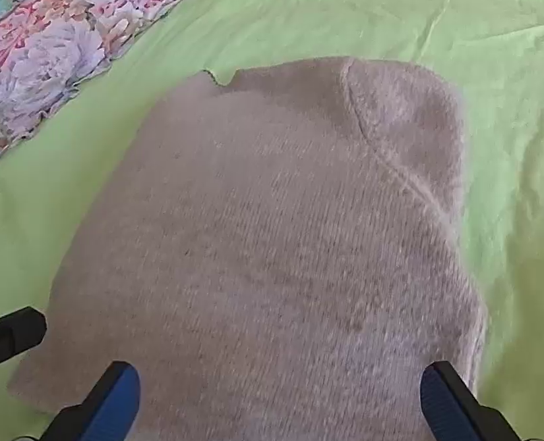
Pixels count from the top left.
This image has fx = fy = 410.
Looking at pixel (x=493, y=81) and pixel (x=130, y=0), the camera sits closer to pixel (x=493, y=81).
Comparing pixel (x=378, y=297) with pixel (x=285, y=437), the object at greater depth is pixel (x=378, y=297).
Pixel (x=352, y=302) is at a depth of 15.2 cm.
